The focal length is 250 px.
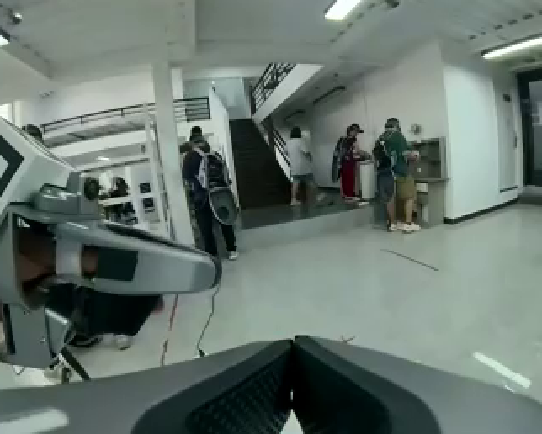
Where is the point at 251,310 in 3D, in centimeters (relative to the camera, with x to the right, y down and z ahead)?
(-17.0, 78.0, 206.2)

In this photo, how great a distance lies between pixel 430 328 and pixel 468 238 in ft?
6.268

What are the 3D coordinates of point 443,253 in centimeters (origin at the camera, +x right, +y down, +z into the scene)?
(186.0, 39.4, 237.9)

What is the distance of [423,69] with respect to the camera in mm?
3112

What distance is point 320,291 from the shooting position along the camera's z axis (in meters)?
2.158

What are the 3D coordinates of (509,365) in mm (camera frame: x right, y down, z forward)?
(1225, 790, 882)

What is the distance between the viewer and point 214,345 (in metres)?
1.670

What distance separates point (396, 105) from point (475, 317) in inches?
140.99

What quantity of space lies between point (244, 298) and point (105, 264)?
2.263m

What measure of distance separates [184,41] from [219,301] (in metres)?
3.110

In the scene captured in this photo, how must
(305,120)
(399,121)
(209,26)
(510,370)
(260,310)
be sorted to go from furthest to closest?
(305,120), (399,121), (209,26), (260,310), (510,370)

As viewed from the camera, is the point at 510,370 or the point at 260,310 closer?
the point at 510,370

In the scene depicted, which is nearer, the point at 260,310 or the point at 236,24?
the point at 260,310

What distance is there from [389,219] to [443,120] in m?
1.653

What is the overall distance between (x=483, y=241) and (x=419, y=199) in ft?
3.838

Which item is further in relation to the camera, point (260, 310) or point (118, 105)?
point (118, 105)

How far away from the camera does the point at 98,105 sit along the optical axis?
4.216m

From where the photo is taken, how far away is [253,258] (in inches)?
129.90

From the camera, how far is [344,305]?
187.8 centimetres

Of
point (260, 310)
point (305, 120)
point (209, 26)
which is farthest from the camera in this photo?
point (305, 120)

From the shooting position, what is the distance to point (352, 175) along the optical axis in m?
4.250

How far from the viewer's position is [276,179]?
583.5 cm

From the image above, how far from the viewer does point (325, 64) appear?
364.4 centimetres
